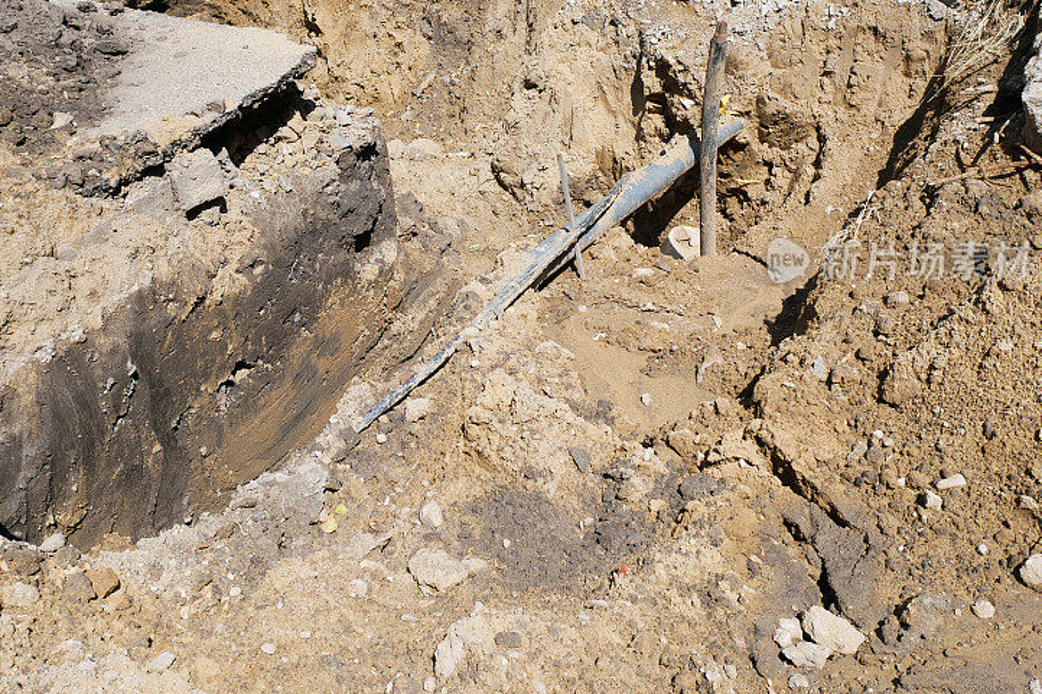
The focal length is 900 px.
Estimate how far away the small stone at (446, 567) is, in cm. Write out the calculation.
Opposite edges: (411, 556), (478, 571)
Real span ≈ 29.8 cm
Span in the image = √((478 − 411)² + (571 − 556)²) = 69 px
Depth = focal length × real span ÷ span in the image = 900 × 29.8 ÷ 69 = 388.7 cm
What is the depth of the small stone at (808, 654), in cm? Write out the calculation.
Opposite edges: (780, 653), (831, 653)
Real span ≈ 18.7 cm
Span in the image = 831 − 780 = 51 px
Depth = focal length × real span ÷ span in the image = 900 × 18.7 ÷ 51 = 330.0 cm
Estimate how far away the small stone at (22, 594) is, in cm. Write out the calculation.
Opposite edges: (1, 594), (39, 594)
Real span ≈ 14.3 cm
Span in the image = 39 − 1 = 38 px
Depth = focal length × real span ÷ span in the image = 900 × 14.3 ÷ 38 = 338.7 cm
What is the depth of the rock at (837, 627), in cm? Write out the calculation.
Opposite edges: (803, 616), (859, 645)
Real span ≈ 24.0 cm
Span in the image = √((859 − 803)² + (645 − 616)²) = 63 px
Depth = focal length × real span ÷ span in the image = 900 × 24.0 ÷ 63 = 342.9 cm
